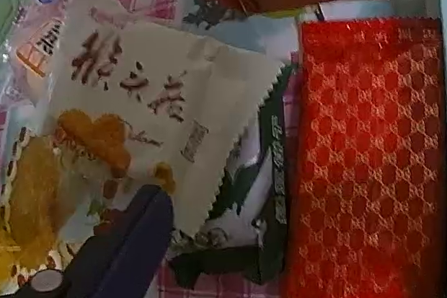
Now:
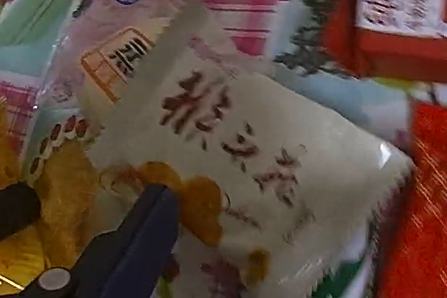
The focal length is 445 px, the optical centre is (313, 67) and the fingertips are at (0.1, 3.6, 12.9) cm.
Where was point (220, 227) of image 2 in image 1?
[128, 153]
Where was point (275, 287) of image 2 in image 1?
[184, 200]
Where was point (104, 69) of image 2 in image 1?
[34, 55]
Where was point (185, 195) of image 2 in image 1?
[96, 132]
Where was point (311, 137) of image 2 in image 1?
[190, 61]
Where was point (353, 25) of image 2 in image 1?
out of view
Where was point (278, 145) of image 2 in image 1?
[164, 73]
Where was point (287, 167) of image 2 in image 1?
[174, 90]
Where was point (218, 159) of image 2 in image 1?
[118, 96]
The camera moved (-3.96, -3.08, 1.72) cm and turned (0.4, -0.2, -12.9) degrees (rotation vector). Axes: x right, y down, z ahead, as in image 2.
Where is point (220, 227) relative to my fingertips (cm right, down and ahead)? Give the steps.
In image 1: (128, 153)
Lens distortion: noticeable, but triangulation still works here
With the camera's turn undone = (128, 153) rotated by (-0.4, 0.2, 12.9) degrees = (115, 113)
Shift in y = 113 − 227 = -114 px
Pixels from centre = 113 − 67 = 46 px
Depth = (focal length × move down − pixels from centre × move ahead) ÷ shift = (445 × (-3.08) − 46 × 1.72) ÷ (-114) = (-1370.6 − 79.12) ÷ (-114) = -1449.72 ÷ (-114) = 12.7 cm
Right of the camera ≈ -2.8 cm
Down from the camera ≈ 4.9 cm
Offset = (right, down, depth) − fingertips = (-2.8, 4.9, 12.7) − (0.1, 3.6, 12.9) = (-2.9, 1.3, -0.2) cm
Is that point where the fingertips would close? maybe
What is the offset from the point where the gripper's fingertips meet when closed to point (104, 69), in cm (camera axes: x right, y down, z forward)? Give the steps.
In image 1: (34, 55)
Lens distortion: too large to triangulate
Depth by eye ≈ 14.6 cm
Right of the camera ≈ -7.4 cm
Down from the camera ≈ 0.1 cm
Offset = (right, down, depth) − fingertips = (-7.4, 0.1, 14.6) − (0.1, 3.6, 12.9) = (-7.5, -3.5, 1.7) cm
Is that point where the fingertips would close? no
